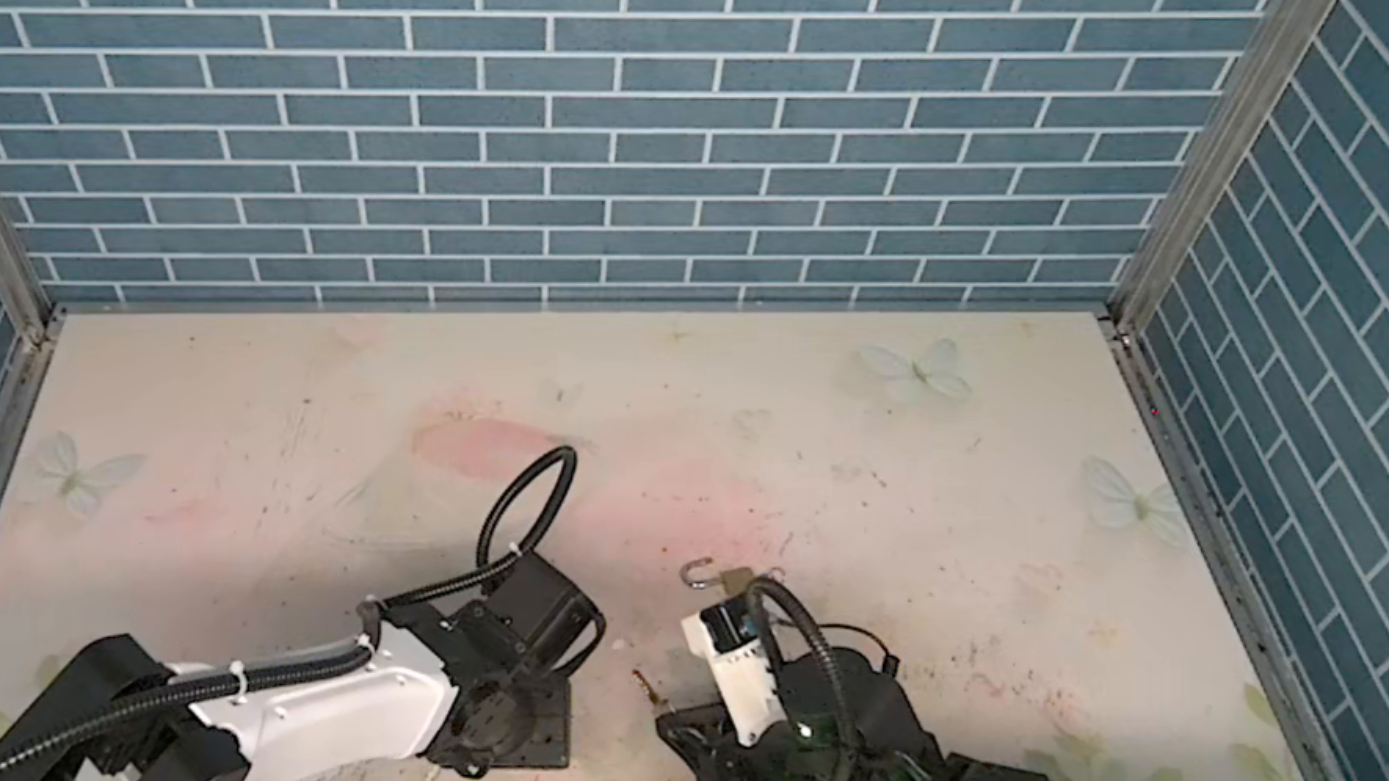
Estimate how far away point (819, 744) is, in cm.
65.8
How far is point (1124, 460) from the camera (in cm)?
112.9
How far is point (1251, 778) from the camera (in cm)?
92.0
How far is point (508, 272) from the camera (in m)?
1.24
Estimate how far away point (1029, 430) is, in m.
1.15
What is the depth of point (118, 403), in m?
1.15
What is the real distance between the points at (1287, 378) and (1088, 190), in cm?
26.2
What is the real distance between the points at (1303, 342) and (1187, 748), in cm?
36.8
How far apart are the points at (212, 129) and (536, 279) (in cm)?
36.5
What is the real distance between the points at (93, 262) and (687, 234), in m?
0.63
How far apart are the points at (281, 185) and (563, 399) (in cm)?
35.2
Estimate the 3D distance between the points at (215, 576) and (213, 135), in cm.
41.7
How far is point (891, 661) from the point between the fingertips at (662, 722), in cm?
19.2
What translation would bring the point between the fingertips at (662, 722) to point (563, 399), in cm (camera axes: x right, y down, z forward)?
-6.6, -24.0, 32.0
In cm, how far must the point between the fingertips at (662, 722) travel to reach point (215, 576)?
42.9
